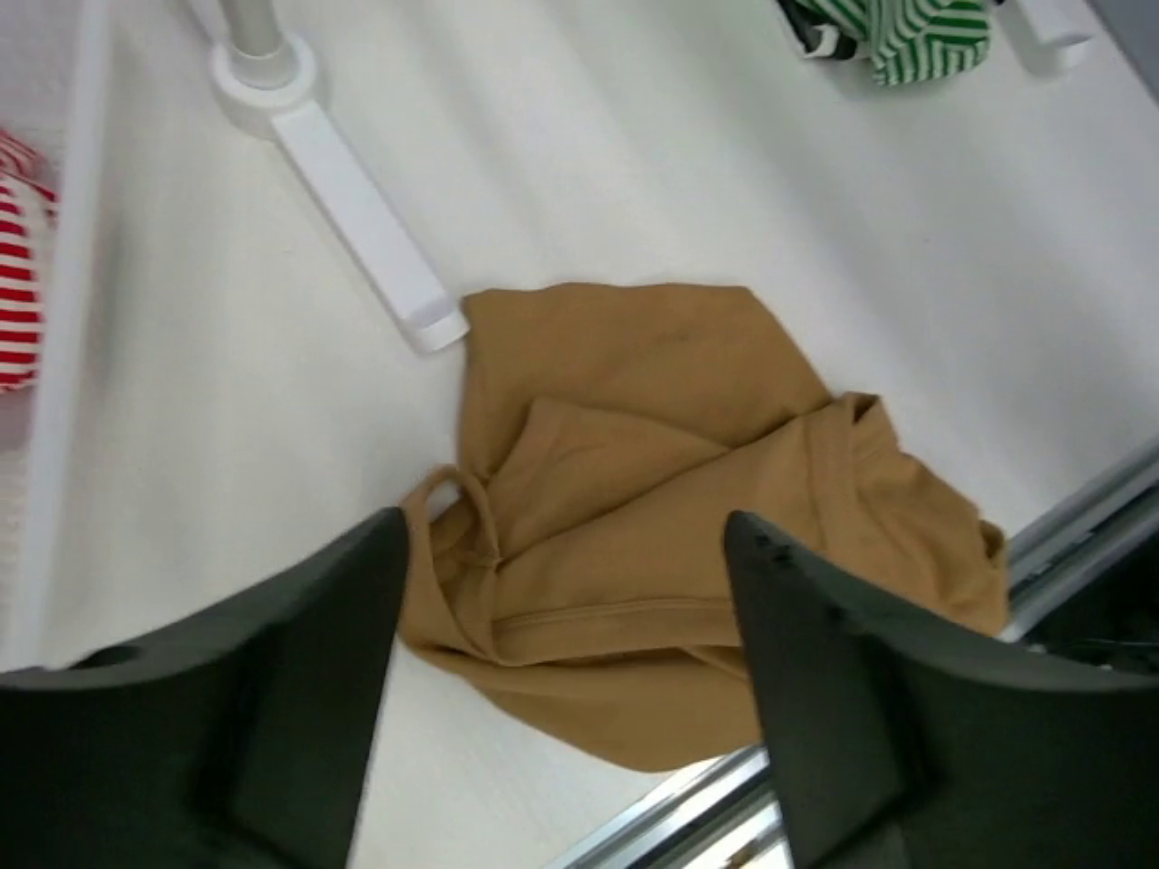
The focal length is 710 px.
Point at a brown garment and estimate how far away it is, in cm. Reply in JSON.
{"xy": [634, 415], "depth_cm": 39.0}
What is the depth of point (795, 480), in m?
0.37
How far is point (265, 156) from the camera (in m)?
0.40
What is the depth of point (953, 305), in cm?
45.2
